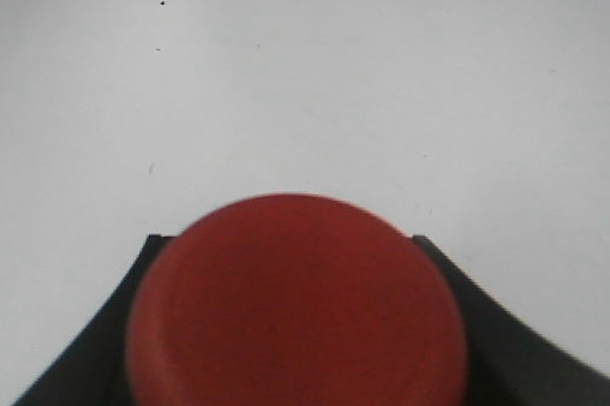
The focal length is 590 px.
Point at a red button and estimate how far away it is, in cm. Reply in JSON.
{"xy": [291, 314], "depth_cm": 7.6}
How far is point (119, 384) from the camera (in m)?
0.076
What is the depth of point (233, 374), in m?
0.069
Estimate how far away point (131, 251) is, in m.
0.162
